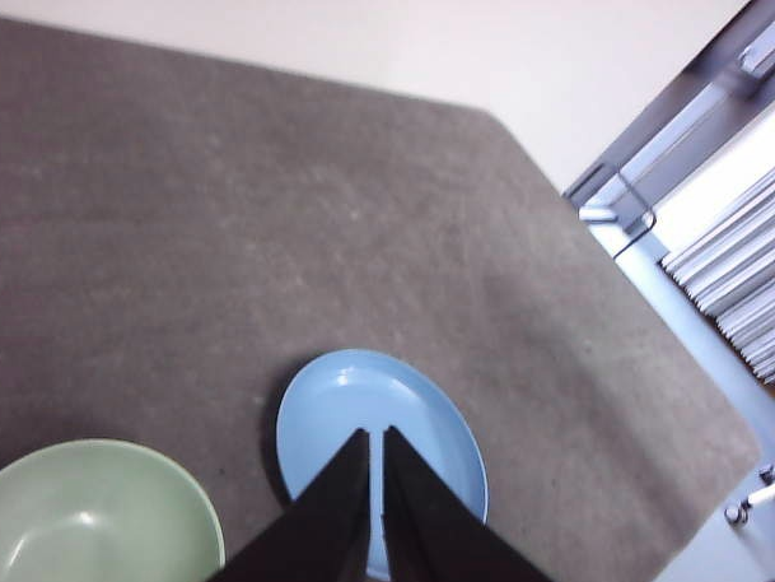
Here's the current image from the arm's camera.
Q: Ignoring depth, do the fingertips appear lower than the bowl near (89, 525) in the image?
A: no
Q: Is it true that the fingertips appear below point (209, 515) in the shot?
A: no
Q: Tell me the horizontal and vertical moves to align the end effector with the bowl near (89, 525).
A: left by 17.5 centimeters / down by 17.6 centimeters
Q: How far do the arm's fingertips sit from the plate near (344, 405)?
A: 39.0 centimeters
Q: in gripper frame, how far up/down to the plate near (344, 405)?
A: down by 18.9 centimeters
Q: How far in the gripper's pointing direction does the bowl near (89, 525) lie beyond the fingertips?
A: 17.7 centimeters
